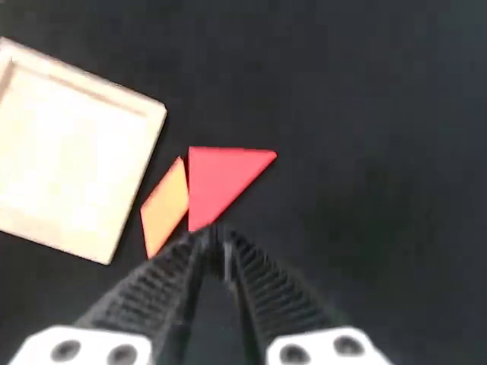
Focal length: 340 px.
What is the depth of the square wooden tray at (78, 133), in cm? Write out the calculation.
True size ≈ 12.1 cm
Edge pixels: (22, 236), (85, 72)
Size in pixels = √((85 - 22)² + (236 - 72)²) = 176 px
Distance from the camera = focal length · true size / size in pixels = 340 · 12.1 / 176 = 23.4 cm
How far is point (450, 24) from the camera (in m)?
0.318
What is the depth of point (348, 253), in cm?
27.7
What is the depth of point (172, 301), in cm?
8.8
